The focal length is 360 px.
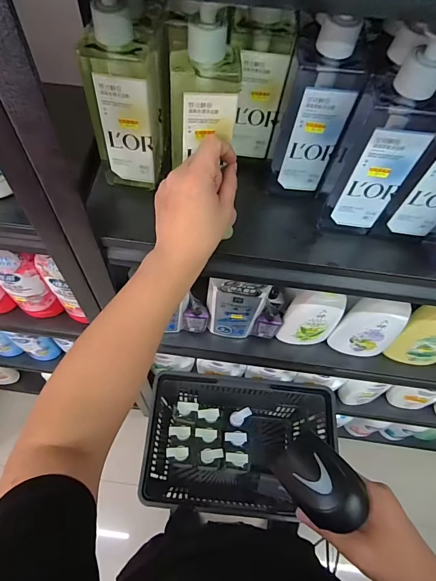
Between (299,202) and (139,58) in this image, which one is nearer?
(139,58)

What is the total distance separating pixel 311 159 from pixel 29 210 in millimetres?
337

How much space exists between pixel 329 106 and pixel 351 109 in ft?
0.082

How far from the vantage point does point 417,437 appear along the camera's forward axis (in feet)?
4.523

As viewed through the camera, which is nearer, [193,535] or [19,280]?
[193,535]

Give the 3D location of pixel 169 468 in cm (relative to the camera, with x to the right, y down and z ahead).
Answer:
(-14.7, 54.6, 105.1)

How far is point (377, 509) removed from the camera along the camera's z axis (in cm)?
36.8

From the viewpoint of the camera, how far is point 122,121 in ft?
1.331

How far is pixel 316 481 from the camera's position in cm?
37.1

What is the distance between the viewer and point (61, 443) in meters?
0.303

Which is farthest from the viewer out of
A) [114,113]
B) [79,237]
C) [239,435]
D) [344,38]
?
[239,435]

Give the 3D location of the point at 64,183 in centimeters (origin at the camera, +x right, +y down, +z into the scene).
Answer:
(-15.4, -10.5, 35.9)

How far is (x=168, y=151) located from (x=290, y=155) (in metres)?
0.169

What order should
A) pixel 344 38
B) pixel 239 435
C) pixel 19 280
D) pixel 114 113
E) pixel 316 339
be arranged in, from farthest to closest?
pixel 239 435 → pixel 316 339 → pixel 19 280 → pixel 114 113 → pixel 344 38

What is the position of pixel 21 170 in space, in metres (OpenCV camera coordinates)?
(-0.196, -0.118, 0.356)

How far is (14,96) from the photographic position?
0.938ft

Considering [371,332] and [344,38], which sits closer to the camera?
[344,38]

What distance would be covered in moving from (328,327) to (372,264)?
0.260m

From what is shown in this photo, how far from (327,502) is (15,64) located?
47.3 cm

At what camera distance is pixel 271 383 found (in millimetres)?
972

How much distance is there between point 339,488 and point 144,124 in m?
0.441

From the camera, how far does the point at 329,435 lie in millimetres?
888

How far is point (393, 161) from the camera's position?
1.263 ft
